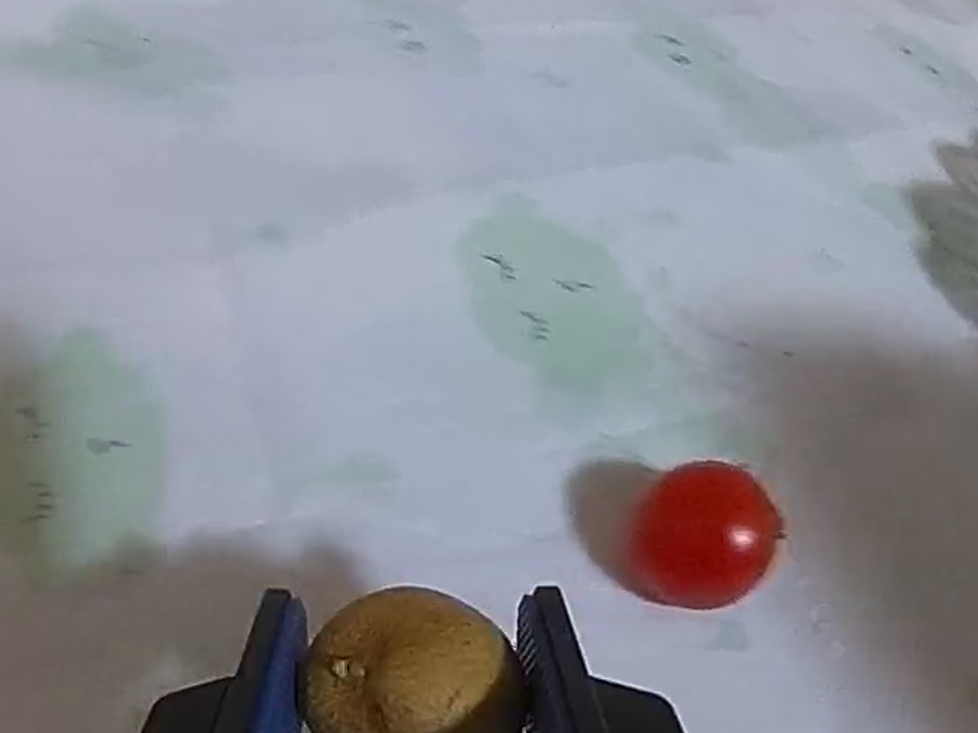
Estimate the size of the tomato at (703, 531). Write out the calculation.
Real size: about 2.9 cm
Edge pixels: (680, 607), (725, 462)
Apparent size = sqrt((725 - 680)^2 + (607 - 462)^2) = 152 px
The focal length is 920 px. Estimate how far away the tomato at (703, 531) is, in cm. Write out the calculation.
Distance from the camera = focal length * real size / apparent size = 920 * 2.9 / 152 = 17.6 cm
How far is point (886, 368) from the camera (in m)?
0.221
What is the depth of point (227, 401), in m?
0.202
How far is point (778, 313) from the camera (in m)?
0.233
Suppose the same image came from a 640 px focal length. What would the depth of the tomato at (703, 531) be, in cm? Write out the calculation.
Distance from the camera = focal length * real size / apparent size = 640 * 2.9 / 152 = 12.2 cm
